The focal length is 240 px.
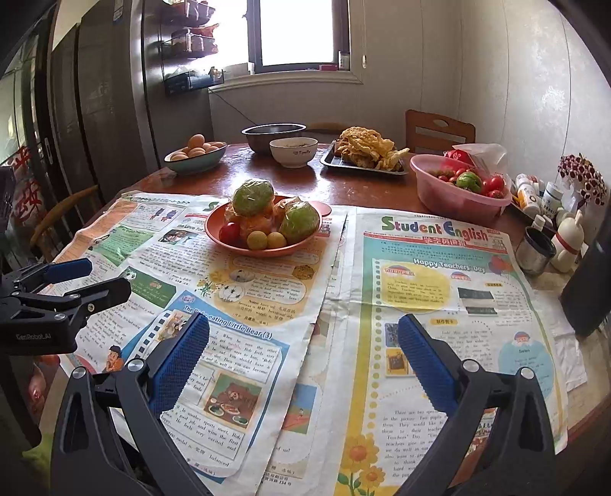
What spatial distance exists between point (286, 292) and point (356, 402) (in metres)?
0.13

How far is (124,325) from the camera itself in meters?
0.19

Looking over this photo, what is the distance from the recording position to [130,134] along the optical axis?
695 millimetres

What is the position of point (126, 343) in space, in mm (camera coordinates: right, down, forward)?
(-179, 93, 175)

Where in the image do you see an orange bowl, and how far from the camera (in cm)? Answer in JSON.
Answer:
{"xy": [228, 244], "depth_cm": 27.6}

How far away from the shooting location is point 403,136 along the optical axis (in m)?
1.18

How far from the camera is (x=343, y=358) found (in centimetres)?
17.8

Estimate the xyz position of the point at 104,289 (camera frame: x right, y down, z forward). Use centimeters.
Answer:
(-13.1, 2.5, 11.2)

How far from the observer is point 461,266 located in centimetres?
25.6

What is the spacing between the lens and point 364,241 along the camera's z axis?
29.7 centimetres

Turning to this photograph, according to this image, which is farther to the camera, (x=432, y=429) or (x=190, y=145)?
(x=190, y=145)

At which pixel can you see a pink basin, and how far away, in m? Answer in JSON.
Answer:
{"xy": [450, 196], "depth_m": 0.301}

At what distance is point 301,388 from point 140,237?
0.34 m

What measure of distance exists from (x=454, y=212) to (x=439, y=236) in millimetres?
66

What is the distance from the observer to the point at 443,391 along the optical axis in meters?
0.06

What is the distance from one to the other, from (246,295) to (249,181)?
139 mm

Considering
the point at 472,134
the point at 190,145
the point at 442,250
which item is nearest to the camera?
the point at 442,250

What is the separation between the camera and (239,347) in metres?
0.19

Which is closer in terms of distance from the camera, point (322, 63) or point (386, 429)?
point (386, 429)
